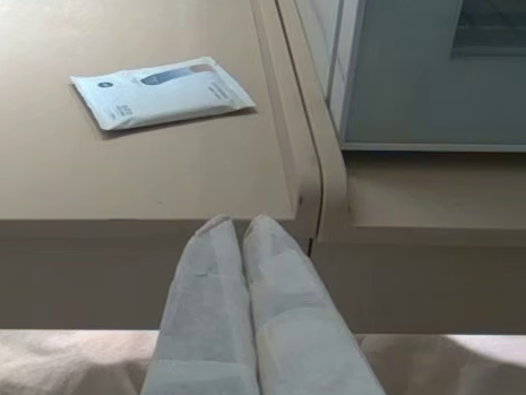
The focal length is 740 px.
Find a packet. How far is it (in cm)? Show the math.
Pixel: (183, 91)
Opposite edges: (88, 105), (238, 82)
Size in the image = √((238 − 88)² + (105 − 82)²) = 152 px
Physical size ≈ 12.1 cm
Distance from the camera = focal length × physical size ÷ size in the image = 740 × 12.1 ÷ 152 = 58.9 cm
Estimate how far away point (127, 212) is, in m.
0.461
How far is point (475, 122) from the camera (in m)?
0.485
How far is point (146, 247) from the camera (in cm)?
47.0
